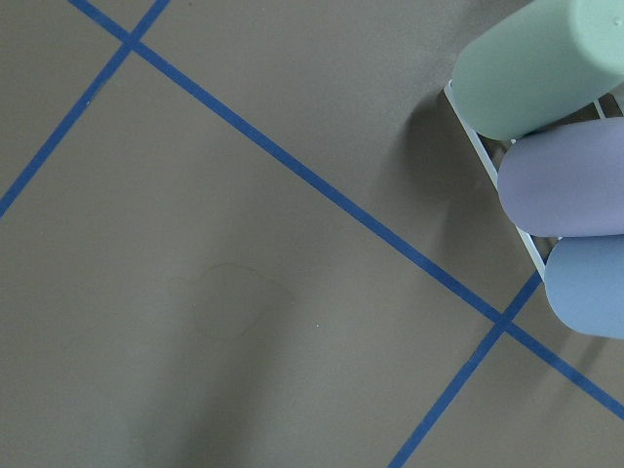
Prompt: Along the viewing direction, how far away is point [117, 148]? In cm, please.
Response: about 38.6 cm

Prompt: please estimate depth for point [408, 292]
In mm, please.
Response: about 383 mm

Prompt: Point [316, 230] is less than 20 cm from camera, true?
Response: nope

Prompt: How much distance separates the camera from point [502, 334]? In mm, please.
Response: about 381 mm

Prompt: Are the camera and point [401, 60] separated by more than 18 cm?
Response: yep

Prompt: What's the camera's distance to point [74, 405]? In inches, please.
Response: about 15.0 in

